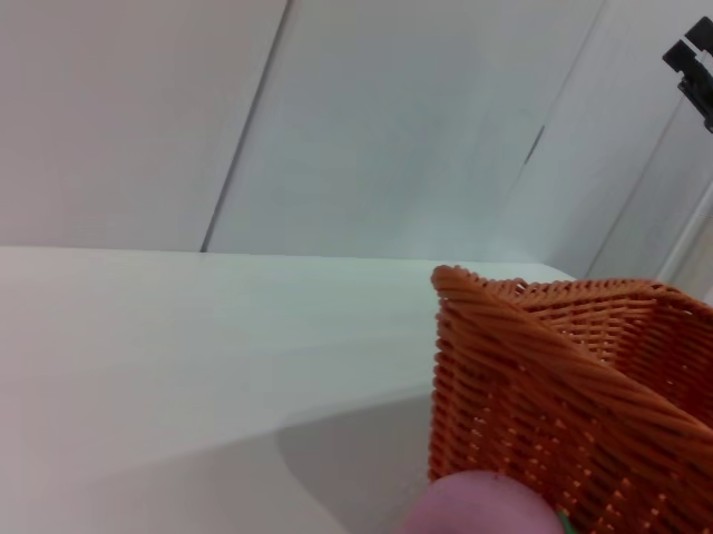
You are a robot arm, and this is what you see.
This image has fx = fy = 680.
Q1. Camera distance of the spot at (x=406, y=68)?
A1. 537 millimeters.

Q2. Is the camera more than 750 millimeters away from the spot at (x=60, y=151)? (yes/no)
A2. No.

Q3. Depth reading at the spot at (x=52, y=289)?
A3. 375 millimeters.

